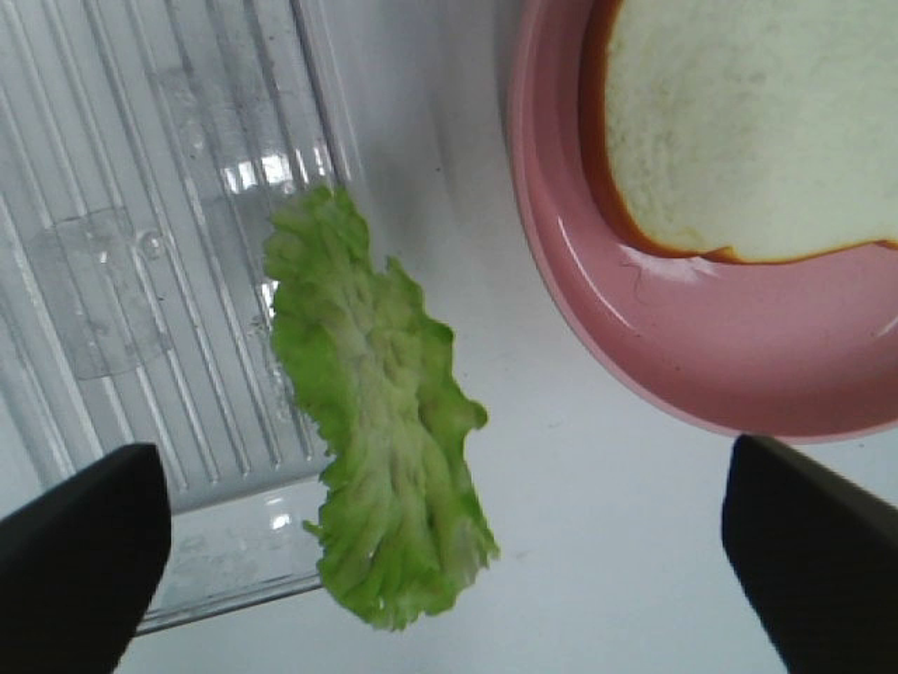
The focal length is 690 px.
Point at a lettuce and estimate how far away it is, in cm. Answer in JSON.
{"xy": [403, 534], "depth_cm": 14.4}
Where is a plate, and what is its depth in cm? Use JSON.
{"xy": [775, 350], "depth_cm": 24.8}
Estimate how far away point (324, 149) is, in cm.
21.9
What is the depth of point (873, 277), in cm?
24.5
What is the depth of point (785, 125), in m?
0.207
